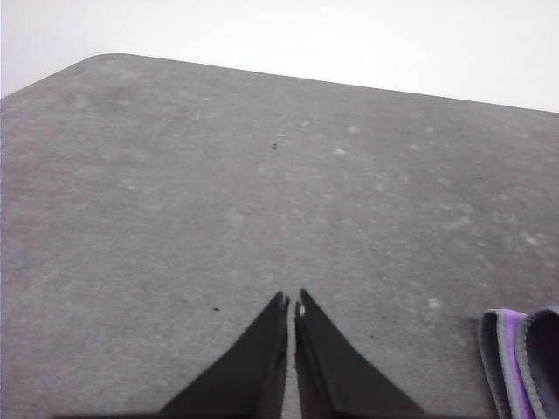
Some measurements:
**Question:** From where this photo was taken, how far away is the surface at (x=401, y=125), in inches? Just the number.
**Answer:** 22.5

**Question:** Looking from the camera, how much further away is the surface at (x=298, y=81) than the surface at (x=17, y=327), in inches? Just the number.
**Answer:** 18.1

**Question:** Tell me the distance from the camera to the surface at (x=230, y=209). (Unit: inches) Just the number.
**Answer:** 13.9

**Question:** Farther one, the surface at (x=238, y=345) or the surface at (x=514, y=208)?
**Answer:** surface at (x=514, y=208)

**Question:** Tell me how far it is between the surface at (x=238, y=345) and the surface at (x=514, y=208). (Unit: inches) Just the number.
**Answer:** 15.9

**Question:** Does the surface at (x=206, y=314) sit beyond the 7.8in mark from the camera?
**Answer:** yes

